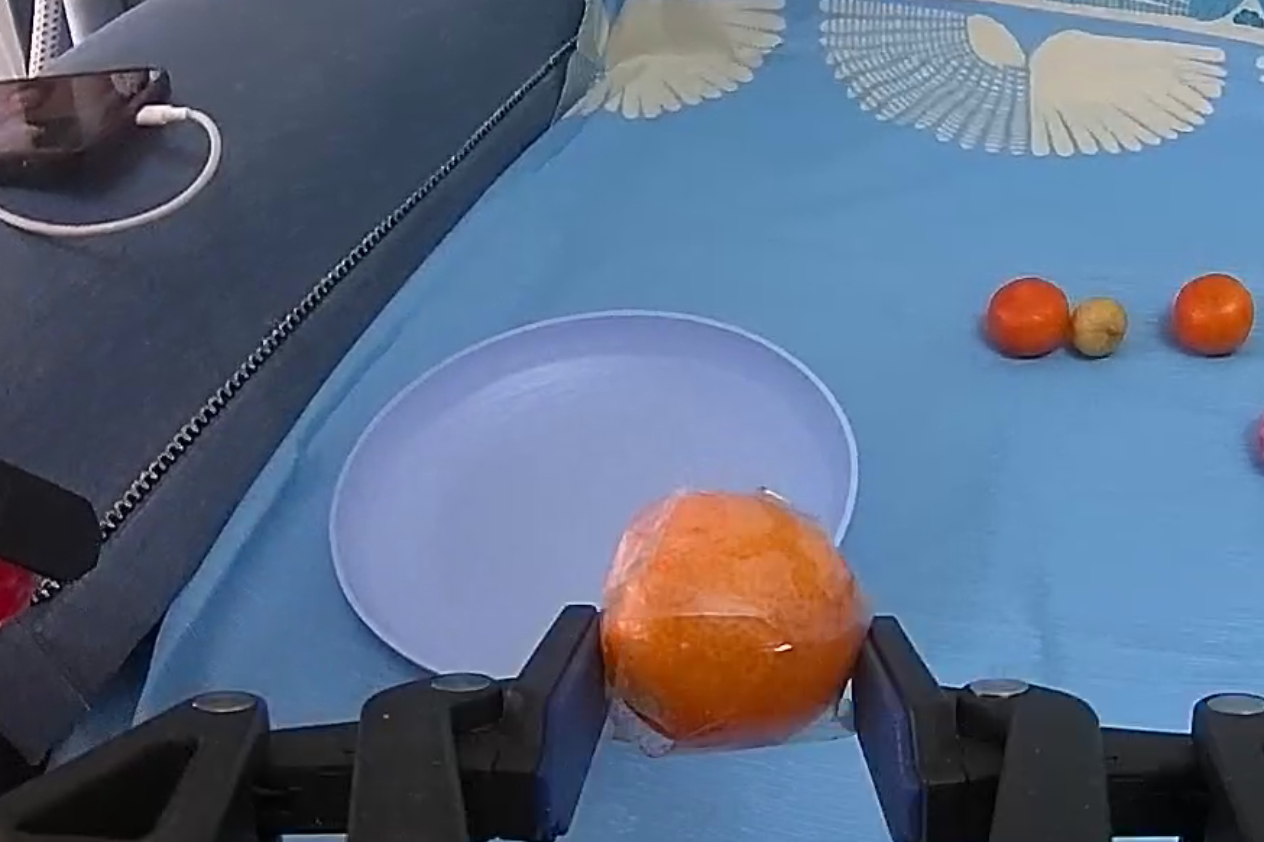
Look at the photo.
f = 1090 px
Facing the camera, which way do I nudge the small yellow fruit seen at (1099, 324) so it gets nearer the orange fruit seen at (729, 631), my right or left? right
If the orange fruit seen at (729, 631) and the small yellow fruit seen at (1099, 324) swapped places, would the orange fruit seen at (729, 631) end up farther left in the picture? no
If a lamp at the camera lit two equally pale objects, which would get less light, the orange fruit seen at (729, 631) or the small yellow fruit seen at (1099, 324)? the small yellow fruit
